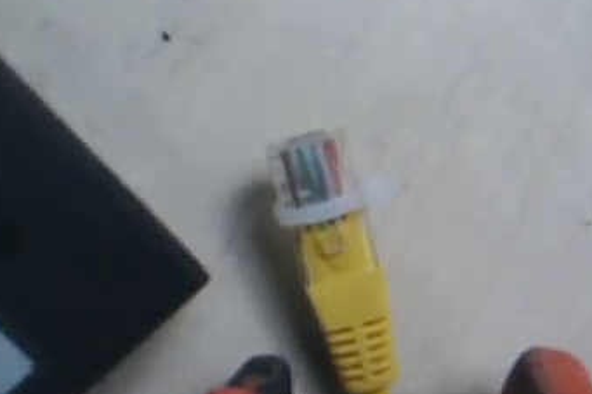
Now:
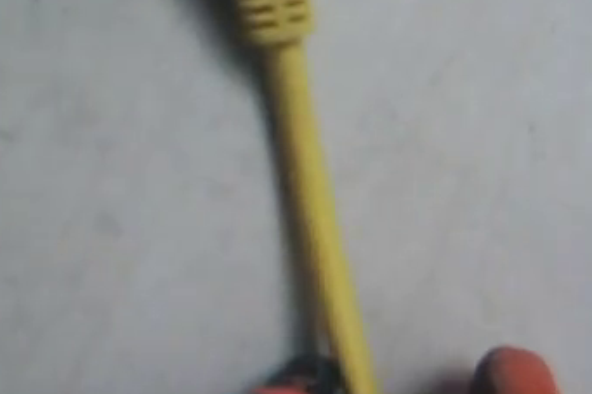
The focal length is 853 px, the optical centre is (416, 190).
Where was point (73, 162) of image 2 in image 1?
out of view
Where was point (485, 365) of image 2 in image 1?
on the gripper
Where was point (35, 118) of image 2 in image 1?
out of view
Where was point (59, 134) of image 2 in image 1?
out of view
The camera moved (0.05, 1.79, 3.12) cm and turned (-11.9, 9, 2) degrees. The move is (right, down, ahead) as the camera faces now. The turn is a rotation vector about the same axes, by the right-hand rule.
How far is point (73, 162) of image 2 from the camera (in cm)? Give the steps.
Match in image 1: out of view, so can't triangulate
Depth by eye ≈ 10.2 cm
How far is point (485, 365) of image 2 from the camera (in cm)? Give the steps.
Match in image 1: it moves with the camera, so can't triangulate
Depth by eye ≈ 11.5 cm
